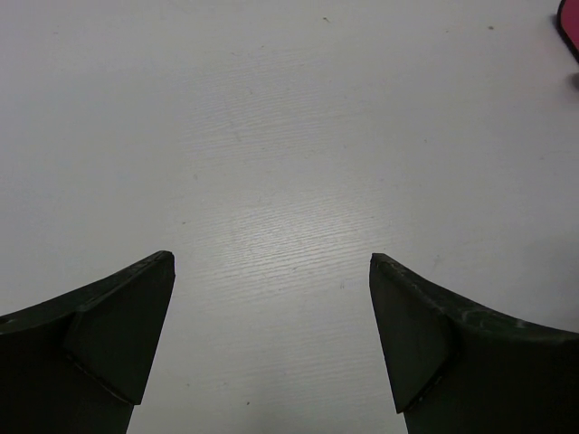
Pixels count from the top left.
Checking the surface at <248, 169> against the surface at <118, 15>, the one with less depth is the surface at <248, 169>.
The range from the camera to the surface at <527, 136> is forty centimetres.
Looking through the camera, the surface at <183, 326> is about thirty-four centimetres away.
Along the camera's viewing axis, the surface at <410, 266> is thirty-six centimetres out.
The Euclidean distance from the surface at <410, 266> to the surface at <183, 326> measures twenty-three centimetres.
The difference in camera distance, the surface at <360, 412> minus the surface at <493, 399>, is twenty-five centimetres.
